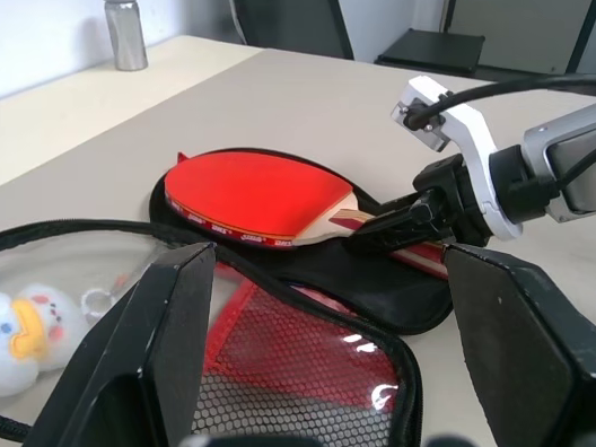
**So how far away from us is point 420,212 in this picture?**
282 millimeters

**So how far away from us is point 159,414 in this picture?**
63 millimeters

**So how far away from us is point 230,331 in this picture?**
270 millimeters

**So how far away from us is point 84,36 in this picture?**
704 millimeters

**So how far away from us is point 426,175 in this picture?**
294 millimeters

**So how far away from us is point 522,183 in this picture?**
253 millimeters

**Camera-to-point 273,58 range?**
792 millimeters

